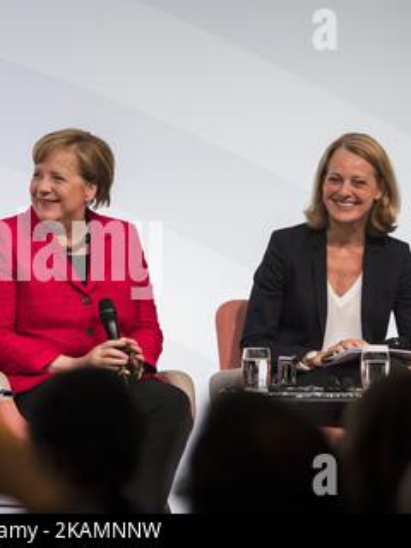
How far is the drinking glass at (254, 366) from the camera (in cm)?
919.5
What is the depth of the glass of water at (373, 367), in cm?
893.0
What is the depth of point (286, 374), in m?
9.38
